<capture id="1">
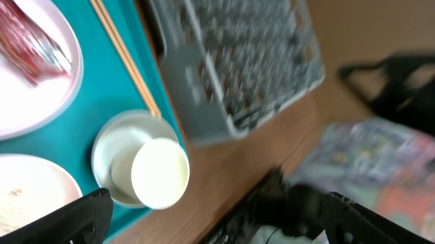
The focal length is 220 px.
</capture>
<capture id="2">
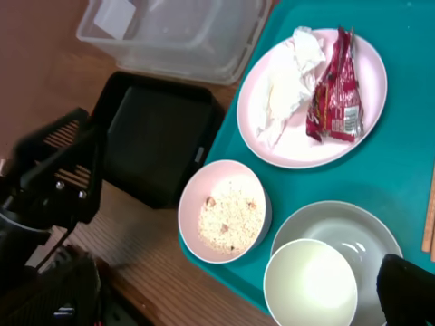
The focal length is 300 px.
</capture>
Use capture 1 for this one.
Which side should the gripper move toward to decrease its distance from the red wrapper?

left

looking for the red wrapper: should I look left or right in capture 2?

right

